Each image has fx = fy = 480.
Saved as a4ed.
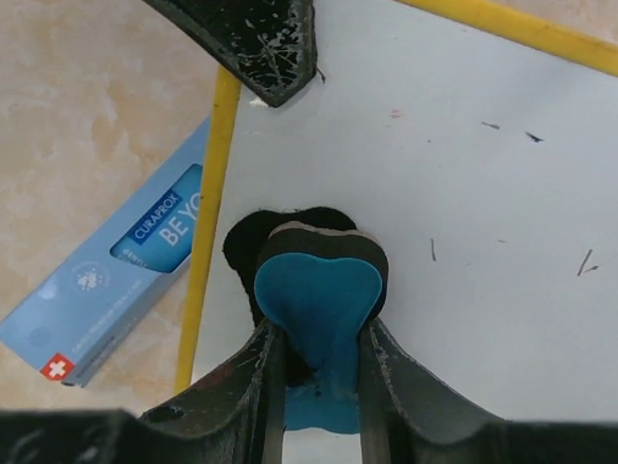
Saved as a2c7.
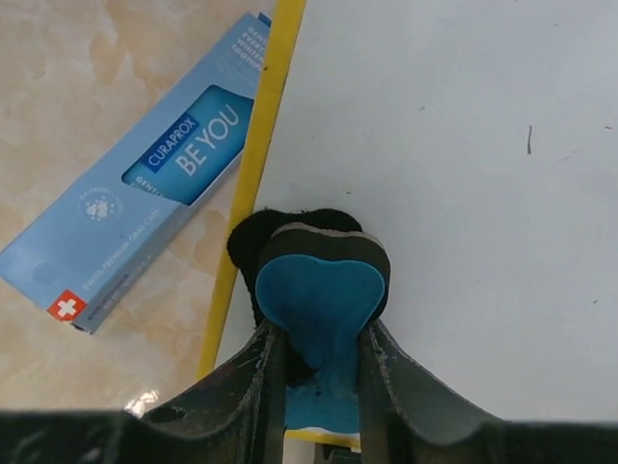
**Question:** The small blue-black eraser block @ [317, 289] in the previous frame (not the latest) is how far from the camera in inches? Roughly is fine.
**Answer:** approx. 5 in

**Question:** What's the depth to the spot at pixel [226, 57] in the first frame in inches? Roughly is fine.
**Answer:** approx. 4 in

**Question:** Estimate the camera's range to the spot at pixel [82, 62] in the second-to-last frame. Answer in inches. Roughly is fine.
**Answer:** approx. 11 in

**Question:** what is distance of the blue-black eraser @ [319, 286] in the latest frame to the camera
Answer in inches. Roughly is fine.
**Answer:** approx. 5 in

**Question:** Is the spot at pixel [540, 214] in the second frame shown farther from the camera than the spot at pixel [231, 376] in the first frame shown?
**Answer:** yep

